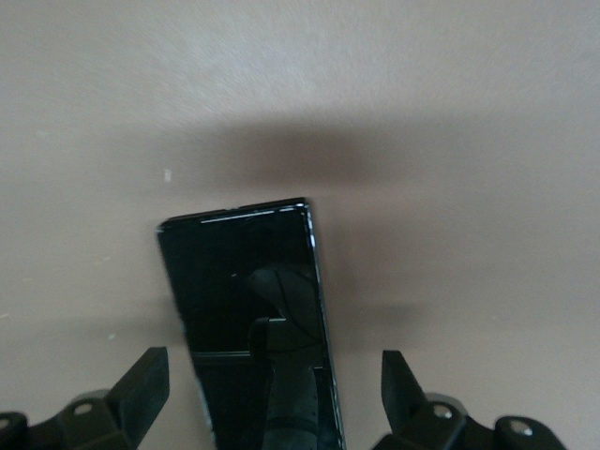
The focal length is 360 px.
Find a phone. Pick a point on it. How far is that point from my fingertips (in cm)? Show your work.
Where the fingertips would meet: at (278, 358), depth ~ 16.4 cm
Phone: at (242, 264), depth ~ 17.2 cm
Ahead = object depth - fingertip depth = 17.2 - 16.4 = 0.8 cm
Right of the fingertips ~ -1.8 cm
Down from the fingertips ~ -4.2 cm
Straight-line distance = sqrt(ahead**2 + right**2 + down**2) = sqrt(0.8**2 + (-1.8)**2 + (-4.2)**2) = 4.6 cm
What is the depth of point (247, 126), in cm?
16.2
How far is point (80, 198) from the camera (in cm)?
17.0
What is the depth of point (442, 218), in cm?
17.5
